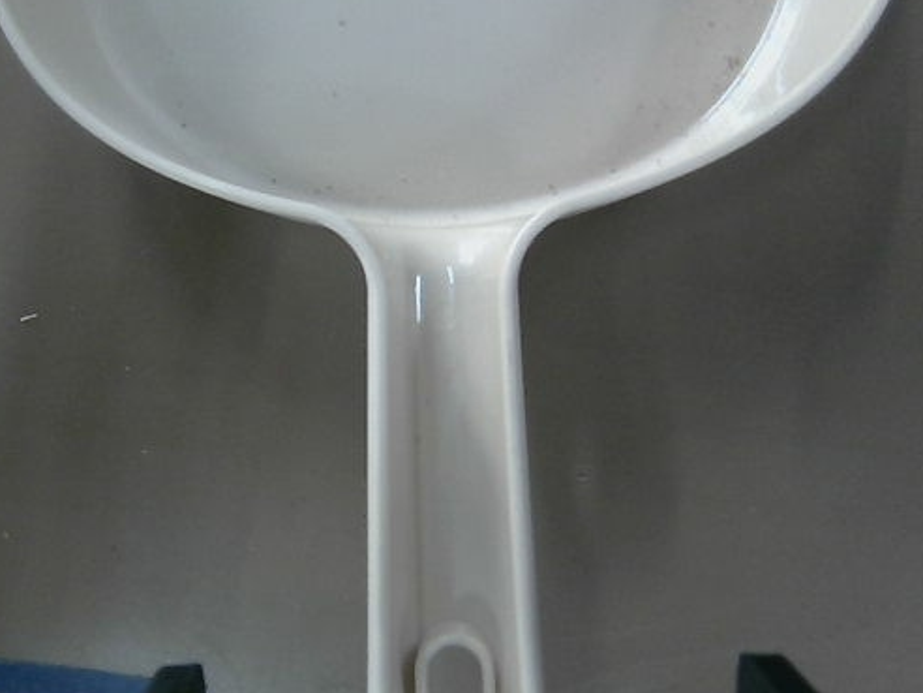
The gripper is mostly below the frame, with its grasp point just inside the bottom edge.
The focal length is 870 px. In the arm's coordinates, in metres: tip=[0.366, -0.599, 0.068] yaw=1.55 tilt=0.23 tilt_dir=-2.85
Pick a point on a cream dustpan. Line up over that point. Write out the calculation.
Cream dustpan: at (436, 102)
Going straight down, the gripper lands at: (463, 678)
Offset right in the image ≈ -0.004 m
Offset up in the image ≈ 0.137 m
Image right, in the arm's axes = (cos(yaw), sin(yaw)) = (cos(1.55), sin(1.55)) = (0.021, 1.000)
Image up, in the arm's axes = (-sin(yaw), cos(yaw)) = (-1.000, 0.021)
Move = offset right × image right + offset up × image up = -0.004 × (0.021, 1.000) + 0.137 × (-1.000, 0.021) = (-0.137, -0.001) m
Target = tip + move = (0.366, -0.599) + (-0.137, -0.001) = (0.229, -0.600) m
Length of the move = √((-0.137)² + (-0.001)²) = 0.137 m
Lined up before the move (within 0.02 m)? 0.137 ≥ 0.02, so no
